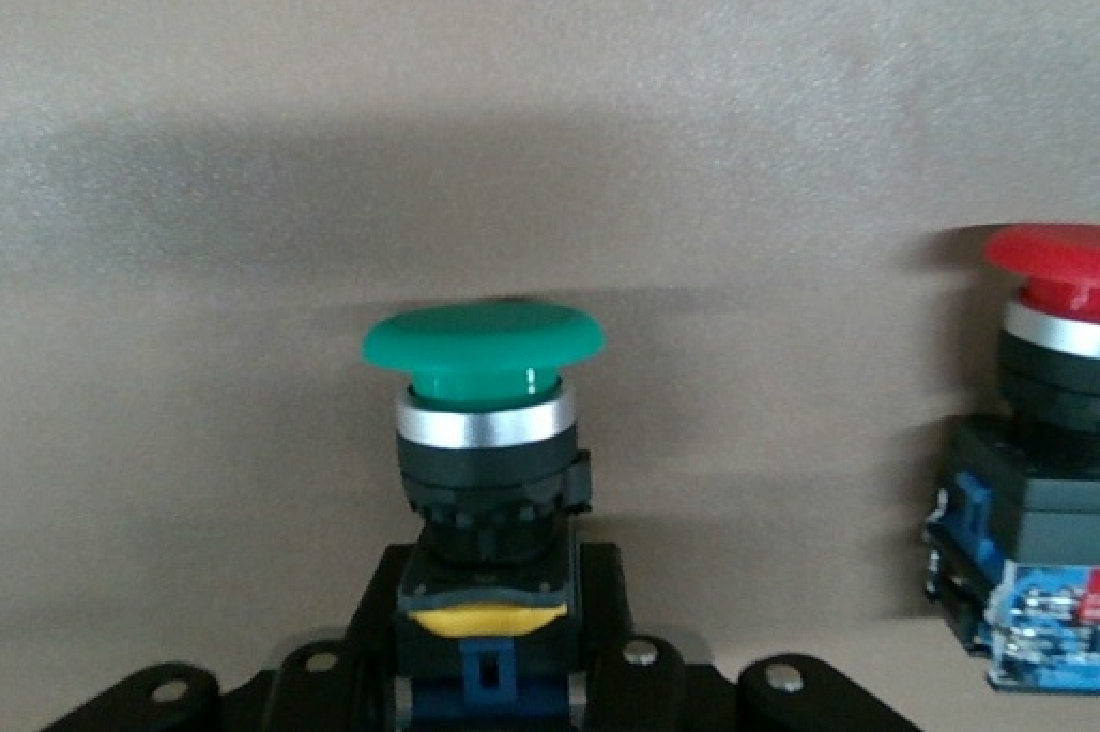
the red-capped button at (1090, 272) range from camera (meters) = 0.13
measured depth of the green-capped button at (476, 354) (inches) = 5
